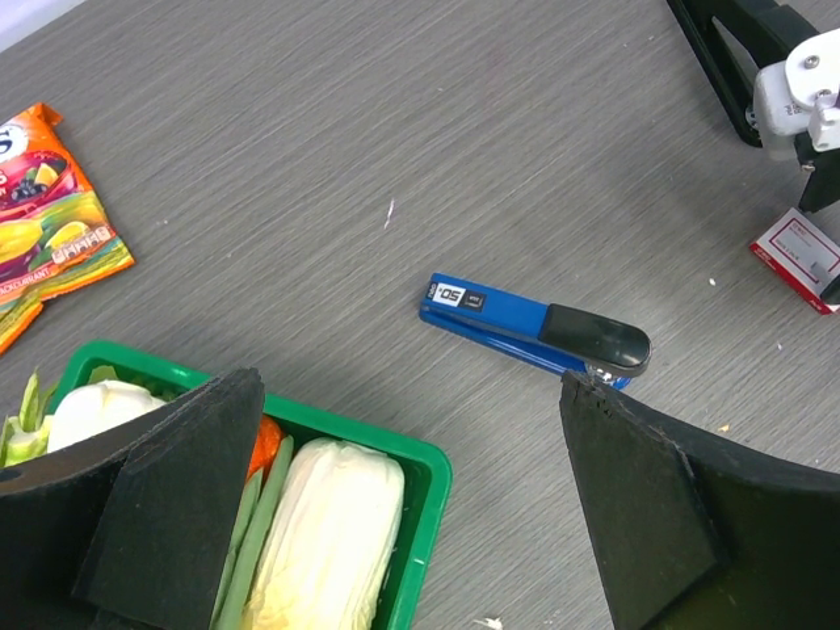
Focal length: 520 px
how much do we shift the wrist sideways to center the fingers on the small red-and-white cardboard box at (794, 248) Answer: It's 27.4 cm to the right.
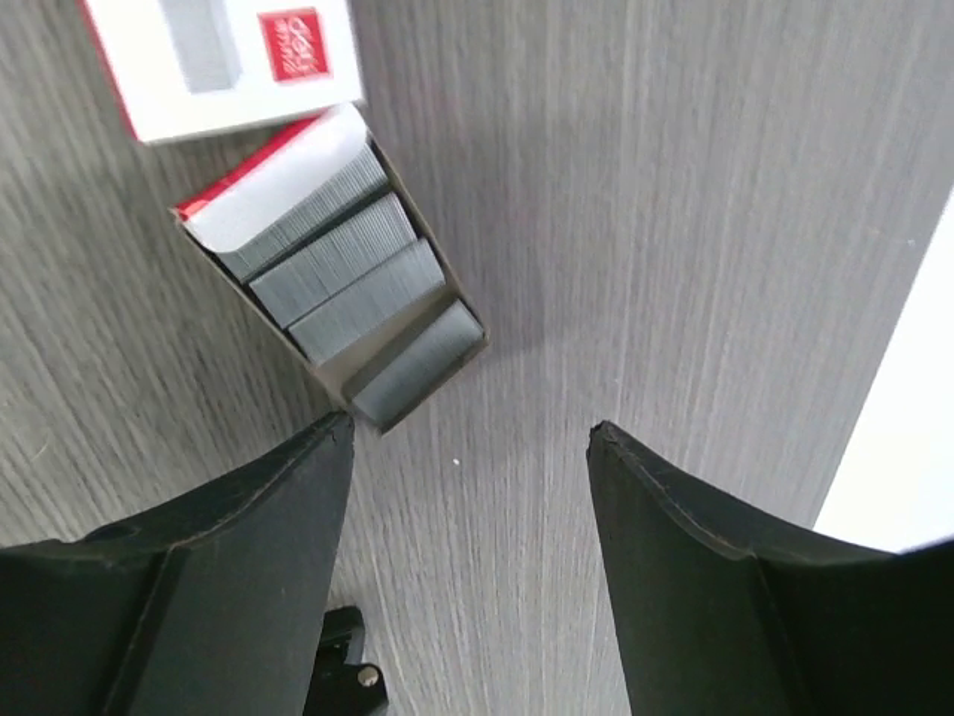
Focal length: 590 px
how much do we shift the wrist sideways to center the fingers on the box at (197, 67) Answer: It's 4.1 cm to the left.
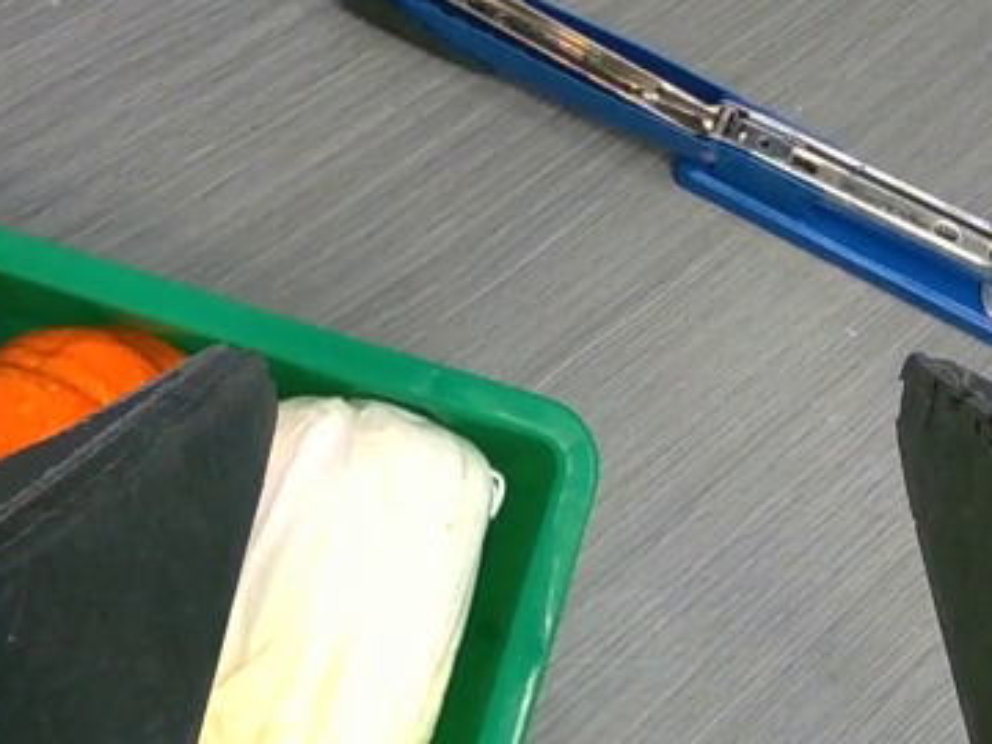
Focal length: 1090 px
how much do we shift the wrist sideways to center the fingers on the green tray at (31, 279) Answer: It's 14.1 cm to the left.
